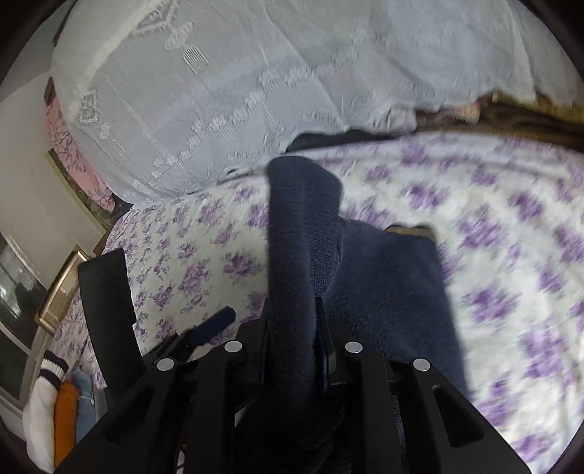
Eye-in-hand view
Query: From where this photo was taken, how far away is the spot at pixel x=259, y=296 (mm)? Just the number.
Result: 274
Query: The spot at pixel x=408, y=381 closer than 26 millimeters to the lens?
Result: No.
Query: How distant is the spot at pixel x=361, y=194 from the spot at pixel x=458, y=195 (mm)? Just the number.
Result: 137
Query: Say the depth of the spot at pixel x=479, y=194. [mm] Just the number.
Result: 207
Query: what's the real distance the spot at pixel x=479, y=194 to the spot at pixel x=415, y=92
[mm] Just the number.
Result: 240
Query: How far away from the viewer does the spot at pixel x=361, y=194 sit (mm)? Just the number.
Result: 300
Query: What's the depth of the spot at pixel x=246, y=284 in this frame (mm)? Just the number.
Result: 290
